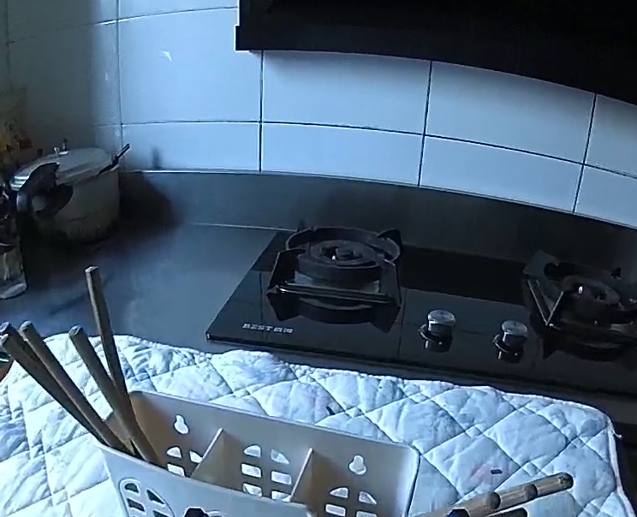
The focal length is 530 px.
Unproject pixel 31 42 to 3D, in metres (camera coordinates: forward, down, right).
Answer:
(1.065, -0.563, -0.668)

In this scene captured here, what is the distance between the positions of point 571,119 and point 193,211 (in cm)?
80.3

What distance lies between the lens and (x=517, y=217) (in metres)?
1.013

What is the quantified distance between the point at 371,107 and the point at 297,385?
642 mm

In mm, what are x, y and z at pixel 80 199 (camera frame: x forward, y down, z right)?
(971, -136, -463)

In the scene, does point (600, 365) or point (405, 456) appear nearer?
point (405, 456)

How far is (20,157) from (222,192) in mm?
484

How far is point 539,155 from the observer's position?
3.220ft

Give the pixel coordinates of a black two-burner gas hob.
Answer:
(453,312)

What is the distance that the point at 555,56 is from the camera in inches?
33.35

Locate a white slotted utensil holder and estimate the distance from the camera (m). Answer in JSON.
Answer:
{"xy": [263, 505], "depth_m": 0.255}

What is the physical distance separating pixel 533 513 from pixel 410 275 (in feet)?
1.835

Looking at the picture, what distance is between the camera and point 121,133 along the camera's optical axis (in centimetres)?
112.4

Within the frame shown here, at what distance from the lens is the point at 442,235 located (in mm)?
1057

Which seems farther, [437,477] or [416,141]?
[416,141]

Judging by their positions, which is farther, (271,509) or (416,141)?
(416,141)

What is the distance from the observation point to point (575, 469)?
1.485 ft

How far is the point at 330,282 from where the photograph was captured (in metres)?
0.831

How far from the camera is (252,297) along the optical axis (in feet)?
2.669
